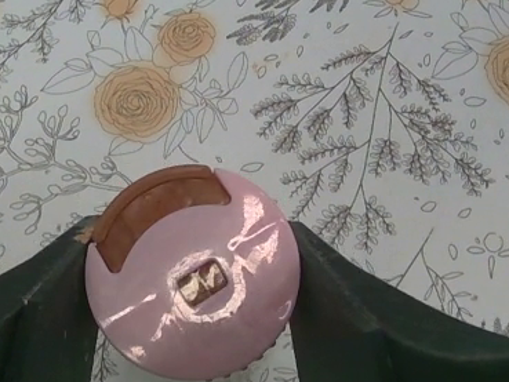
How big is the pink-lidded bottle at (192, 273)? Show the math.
Real span ≈ 4.7 cm
Opposite edges: (192, 166), (192, 379)
Span in the image = 379 − 166 = 213 px
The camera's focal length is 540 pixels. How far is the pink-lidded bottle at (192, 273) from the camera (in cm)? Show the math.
Distance = focal length × real span / span in the image = 540 × 4.7 / 213 = 11.9 cm
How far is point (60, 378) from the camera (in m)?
0.103
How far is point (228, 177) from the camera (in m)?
0.127
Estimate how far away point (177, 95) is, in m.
0.248
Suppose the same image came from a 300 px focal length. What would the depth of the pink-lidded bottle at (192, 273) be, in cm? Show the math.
Distance = focal length × real span / span in the image = 300 × 4.7 / 213 = 6.6 cm
